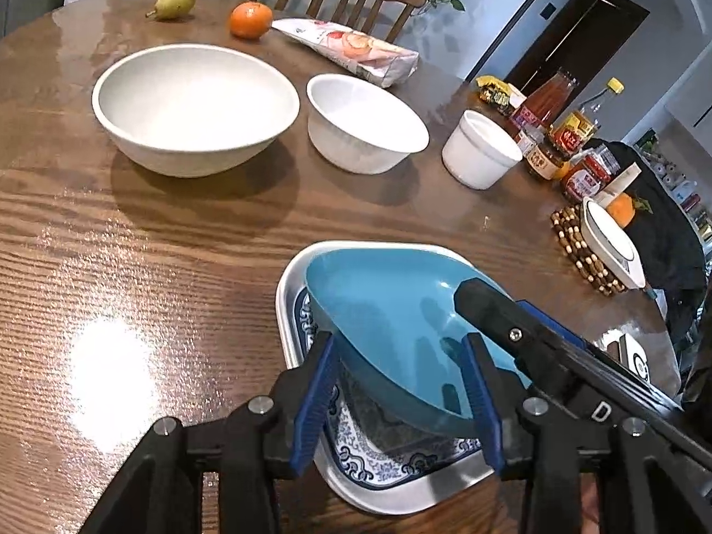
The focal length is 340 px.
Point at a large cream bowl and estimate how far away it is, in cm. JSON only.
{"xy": [195, 109], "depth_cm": 20.3}
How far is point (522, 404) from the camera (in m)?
0.08
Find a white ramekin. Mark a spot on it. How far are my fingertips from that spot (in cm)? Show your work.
Where the fingertips would meet: at (404, 344), depth ~ 13.1 cm
White ramekin: at (481, 148), depth ~ 33.3 cm
Ahead = object depth - fingertip depth = 33.3 - 13.1 = 20.2 cm
Right of the fingertips ~ 8.0 cm
Down from the fingertips ~ -14.8 cm
Distance = sqrt(ahead**2 + right**2 + down**2) = sqrt(20.2**2 + 8.0**2 + (-14.8)**2) = 26.3 cm
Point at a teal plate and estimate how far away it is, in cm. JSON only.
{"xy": [399, 332], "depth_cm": 16.4}
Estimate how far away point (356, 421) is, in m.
0.15
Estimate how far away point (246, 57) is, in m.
0.20
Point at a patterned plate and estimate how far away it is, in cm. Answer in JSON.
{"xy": [382, 458], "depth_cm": 14.1}
